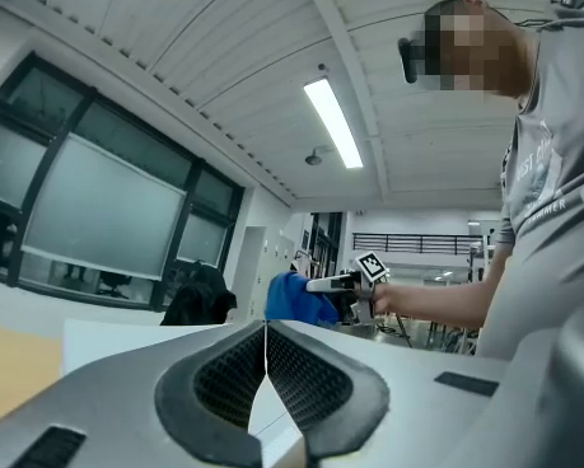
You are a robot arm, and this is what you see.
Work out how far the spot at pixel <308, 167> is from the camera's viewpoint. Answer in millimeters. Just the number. 3106
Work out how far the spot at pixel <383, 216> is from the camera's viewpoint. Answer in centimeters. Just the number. 807.6
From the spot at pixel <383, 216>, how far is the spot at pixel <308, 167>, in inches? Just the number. 244.0
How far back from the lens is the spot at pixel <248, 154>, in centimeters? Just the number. 295.5
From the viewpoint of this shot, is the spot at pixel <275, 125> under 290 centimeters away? Yes.
